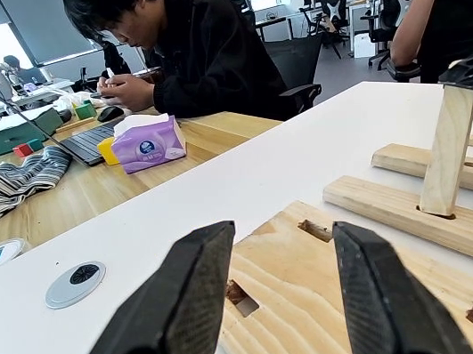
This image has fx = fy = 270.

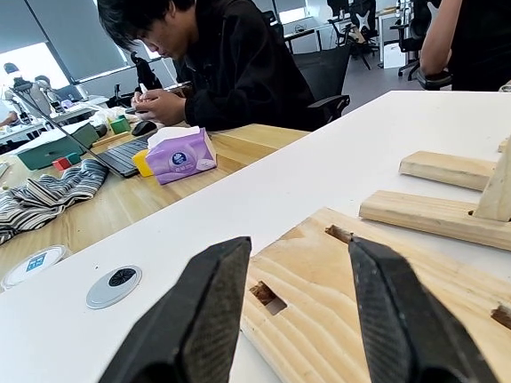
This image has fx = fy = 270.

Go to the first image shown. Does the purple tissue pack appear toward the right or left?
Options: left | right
left

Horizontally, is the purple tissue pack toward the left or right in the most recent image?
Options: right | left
left

